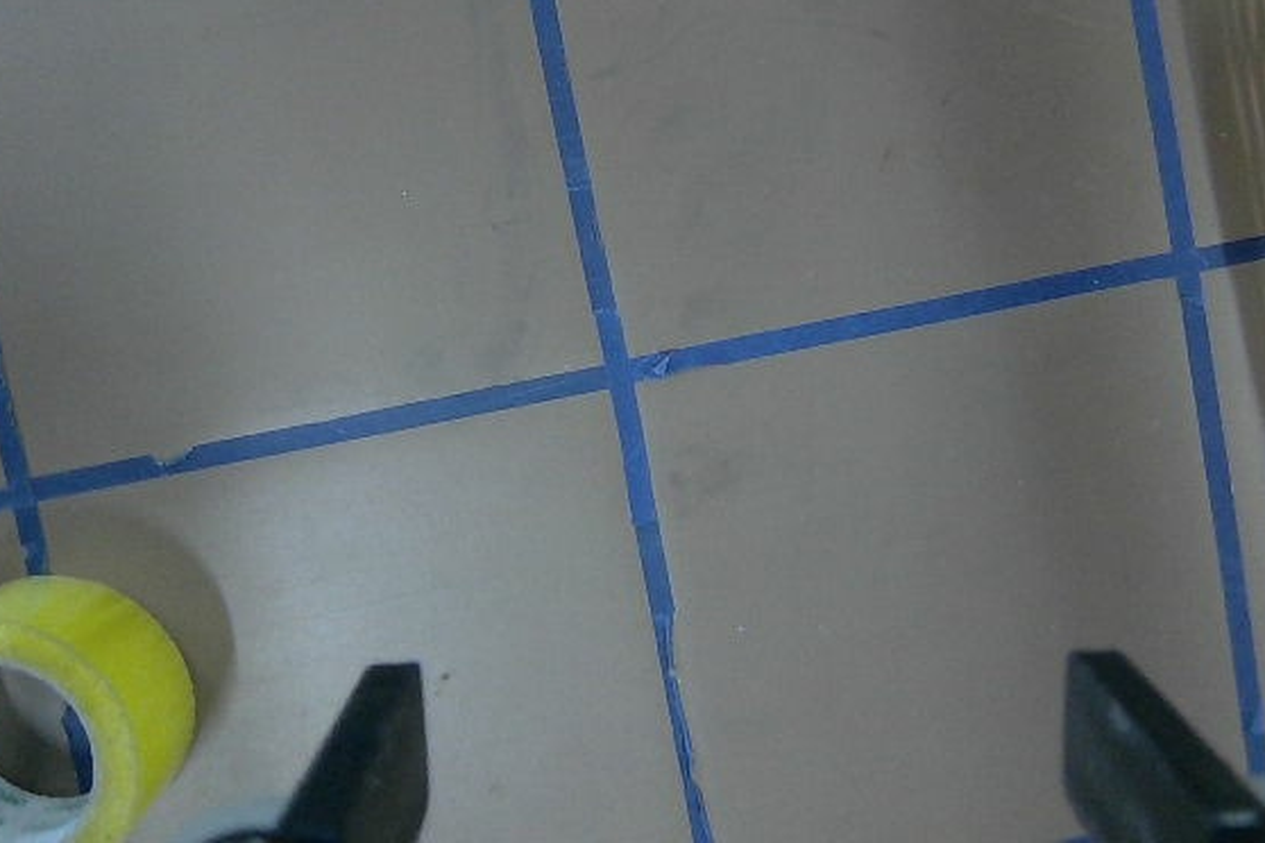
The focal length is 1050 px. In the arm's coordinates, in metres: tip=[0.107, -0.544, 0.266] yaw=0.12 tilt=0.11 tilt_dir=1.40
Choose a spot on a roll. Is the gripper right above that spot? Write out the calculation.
Roll: at (57, 628)
Spot straight below the gripper: (671, 439)
Error right in the picture ≈ -0.231 m
Error up in the picture ≈ -0.059 m
Picture right, in the arm's axes = (cos(yaw), sin(yaw)) = (cos(0.12), sin(0.12)) = (0.993, 0.120)
Picture up, in the arm's axes = (-sin(yaw), cos(yaw)) = (-0.120, 0.993)
Move = error right · picture right + error up · picture up = -0.231 · (0.993, 0.120) + (-0.059) · (-0.120, 0.993) = (-0.222, -0.086) m
New position = tip + move = (0.107, -0.544) + (-0.222, -0.086) = (-0.115, -0.630) m
Distance to move = √((-0.222)² + (-0.086)²) = 0.238 m
Lined up (within 0.02 m)? 0.238 ≥ 0.02, so no
